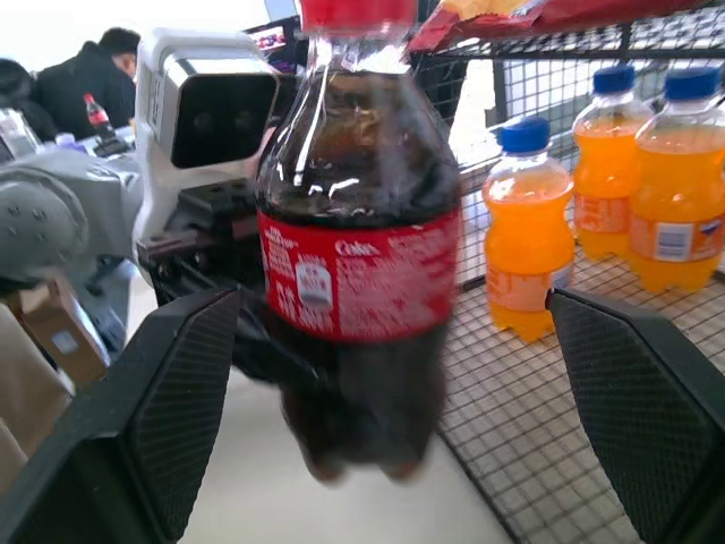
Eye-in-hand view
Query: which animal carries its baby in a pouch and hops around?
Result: a kangaroo carries its baby in a pouch and hops around.
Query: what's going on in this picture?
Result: a robot arm is holding a bottle of dark cola up close, next to a black wire rack with bottles of orange drink on it.
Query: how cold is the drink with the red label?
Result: can't tell from a photo
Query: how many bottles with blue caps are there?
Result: there are three bottles with blue caps.
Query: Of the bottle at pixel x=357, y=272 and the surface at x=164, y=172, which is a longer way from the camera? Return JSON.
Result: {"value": "surface at x=164, y=172"}
